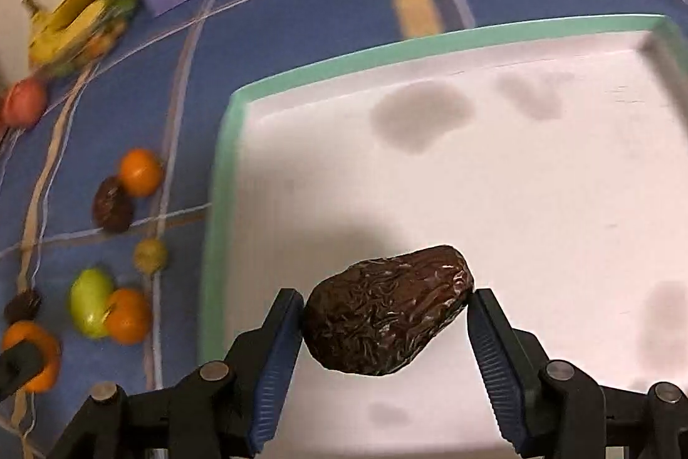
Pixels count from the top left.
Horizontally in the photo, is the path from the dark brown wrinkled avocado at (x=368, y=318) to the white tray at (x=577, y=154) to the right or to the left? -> Right.
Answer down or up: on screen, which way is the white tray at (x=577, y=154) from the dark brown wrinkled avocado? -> Up.
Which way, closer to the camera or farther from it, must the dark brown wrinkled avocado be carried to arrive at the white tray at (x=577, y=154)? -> Farther.
